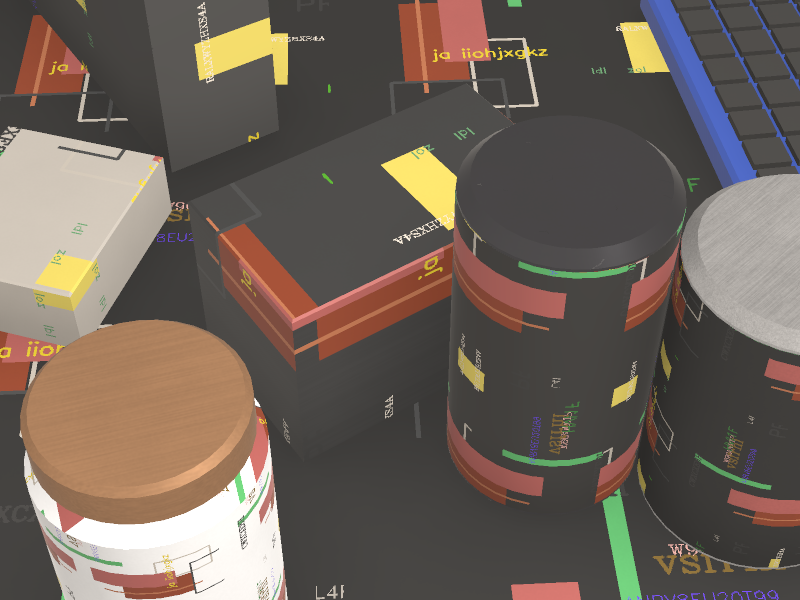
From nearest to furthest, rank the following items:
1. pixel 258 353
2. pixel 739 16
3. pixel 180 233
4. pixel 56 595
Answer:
pixel 56 595 < pixel 258 353 < pixel 180 233 < pixel 739 16

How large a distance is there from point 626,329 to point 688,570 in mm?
97

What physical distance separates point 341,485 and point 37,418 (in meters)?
0.142

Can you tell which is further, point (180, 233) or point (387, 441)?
point (180, 233)

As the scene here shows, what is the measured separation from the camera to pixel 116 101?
0.602 m

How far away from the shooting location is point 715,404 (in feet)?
1.278

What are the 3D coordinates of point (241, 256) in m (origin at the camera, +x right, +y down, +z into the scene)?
(-0.051, -0.014, 0.435)

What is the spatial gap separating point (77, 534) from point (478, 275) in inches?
5.16

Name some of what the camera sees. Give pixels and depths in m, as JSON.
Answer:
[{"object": "jar", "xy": [153, 468], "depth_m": 0.331}]

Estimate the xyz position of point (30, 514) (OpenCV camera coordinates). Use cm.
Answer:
(-12.4, 7.2, 45.2)

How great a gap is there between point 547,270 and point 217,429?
0.099 meters

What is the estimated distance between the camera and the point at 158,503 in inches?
13.03

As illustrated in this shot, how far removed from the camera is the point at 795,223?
38.9 cm

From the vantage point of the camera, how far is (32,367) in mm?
497

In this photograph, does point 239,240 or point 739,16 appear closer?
point 239,240

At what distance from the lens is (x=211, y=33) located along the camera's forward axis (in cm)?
53.9

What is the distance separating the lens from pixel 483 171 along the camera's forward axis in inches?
15.23

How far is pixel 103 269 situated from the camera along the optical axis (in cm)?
50.4
